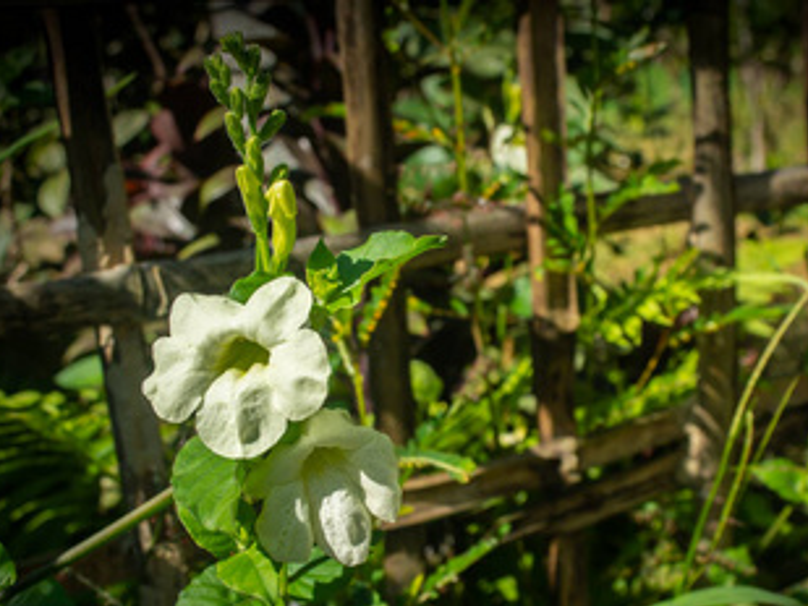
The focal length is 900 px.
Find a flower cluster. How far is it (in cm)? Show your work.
Position in the image: (260, 408)
Endpoints: (189, 293), (367, 555)
Size in the image = √((367 − 189)² + (555 − 293)²) = 317 px
Physical size ≈ 8.4 cm
Distance = focal length × physical size ÷ size in the image = 900 × 8.4 ÷ 317 = 23.8 cm
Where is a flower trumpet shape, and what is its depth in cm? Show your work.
Position in the image: (241, 366)
Endpoints: (155, 411), (312, 330)
Size in the image = √((312 − 155)² + (411 − 330)²) = 177 px
Physical size ≈ 4.6 cm
Distance = focal length × physical size ÷ size in the image = 900 × 4.6 ÷ 177 = 23.4 cm
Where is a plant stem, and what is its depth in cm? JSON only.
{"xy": [53, 565], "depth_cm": 28.3}
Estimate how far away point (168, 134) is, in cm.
51.9
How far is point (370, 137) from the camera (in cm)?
38.6
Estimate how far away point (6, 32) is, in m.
0.63
